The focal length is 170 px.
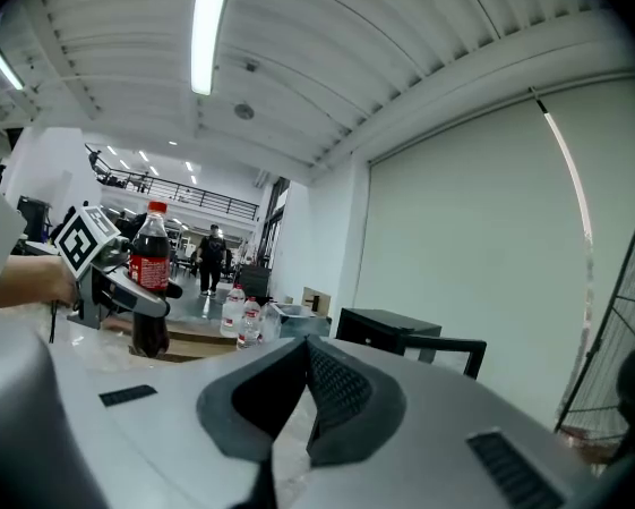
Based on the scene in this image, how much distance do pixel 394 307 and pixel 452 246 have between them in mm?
615

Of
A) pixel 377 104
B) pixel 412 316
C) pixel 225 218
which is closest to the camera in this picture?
pixel 412 316

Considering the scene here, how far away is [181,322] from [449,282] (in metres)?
2.659

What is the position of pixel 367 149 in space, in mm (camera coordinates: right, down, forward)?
(531, -1102, 1593)

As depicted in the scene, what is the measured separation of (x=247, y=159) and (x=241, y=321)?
2.108 metres

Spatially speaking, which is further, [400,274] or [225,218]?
[225,218]

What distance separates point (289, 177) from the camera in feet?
8.029

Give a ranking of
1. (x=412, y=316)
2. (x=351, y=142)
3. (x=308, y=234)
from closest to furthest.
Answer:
1. (x=412, y=316)
2. (x=351, y=142)
3. (x=308, y=234)

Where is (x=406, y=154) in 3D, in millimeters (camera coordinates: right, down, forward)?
(838, -920, 1357)

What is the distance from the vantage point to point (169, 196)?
453.8 cm

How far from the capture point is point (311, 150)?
6.950 ft

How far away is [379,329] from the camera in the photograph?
24.26 inches

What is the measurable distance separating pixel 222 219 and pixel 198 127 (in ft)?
13.828

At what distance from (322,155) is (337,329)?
220.3 centimetres

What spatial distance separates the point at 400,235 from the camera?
133.6 cm

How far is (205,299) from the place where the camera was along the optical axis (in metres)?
2.659

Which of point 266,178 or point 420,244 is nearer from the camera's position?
point 420,244

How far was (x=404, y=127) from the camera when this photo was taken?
1.201m

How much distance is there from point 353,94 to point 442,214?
51.54 inches

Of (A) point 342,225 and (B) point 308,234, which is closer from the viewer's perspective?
(A) point 342,225

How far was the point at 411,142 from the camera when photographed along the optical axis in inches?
51.10

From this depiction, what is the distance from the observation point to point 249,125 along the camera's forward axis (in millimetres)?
1730

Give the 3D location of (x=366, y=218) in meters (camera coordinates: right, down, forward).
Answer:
(0.502, -0.370, 1.704)
